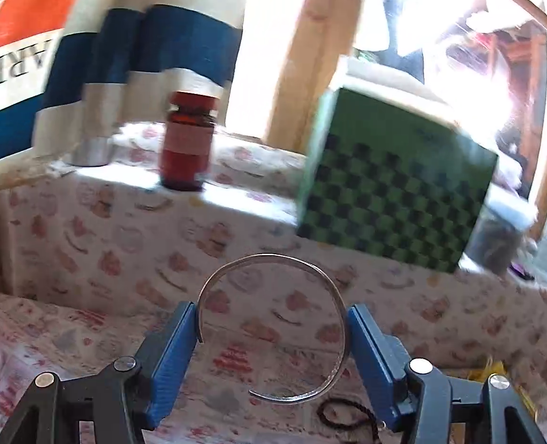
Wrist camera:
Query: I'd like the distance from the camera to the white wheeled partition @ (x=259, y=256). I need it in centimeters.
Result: Not in this picture.
Query: How far apart are the spot at (x=66, y=83) and the red-brown jar @ (x=186, y=148) in real space, point to point, in centimeters?
Result: 13.8
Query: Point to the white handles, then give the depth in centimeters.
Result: White handles not visible.
Query: What depth would a depth sensor at the camera report for the spot at (x=451, y=208), in centimeters?
Result: 23.1
Query: Give the pixel coordinates of the green checkered box.
Result: (x=395, y=181)
